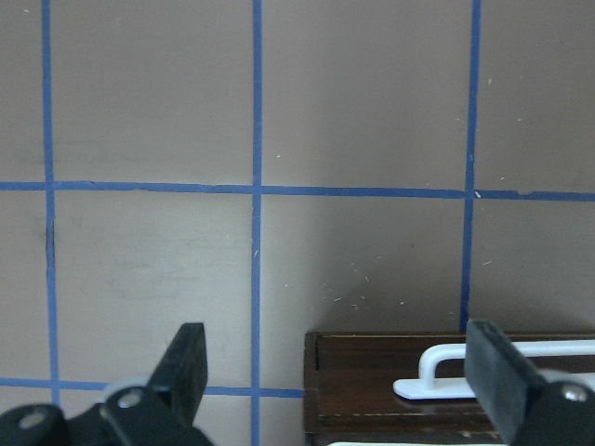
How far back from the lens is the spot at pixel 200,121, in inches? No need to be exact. 19 inches
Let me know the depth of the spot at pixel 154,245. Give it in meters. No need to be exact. 0.50 meters
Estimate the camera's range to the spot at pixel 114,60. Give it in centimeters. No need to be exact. 49 centimeters
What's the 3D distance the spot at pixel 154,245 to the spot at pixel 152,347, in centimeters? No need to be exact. 12 centimeters
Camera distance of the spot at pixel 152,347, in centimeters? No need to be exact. 51 centimeters
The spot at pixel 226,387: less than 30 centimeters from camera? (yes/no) no
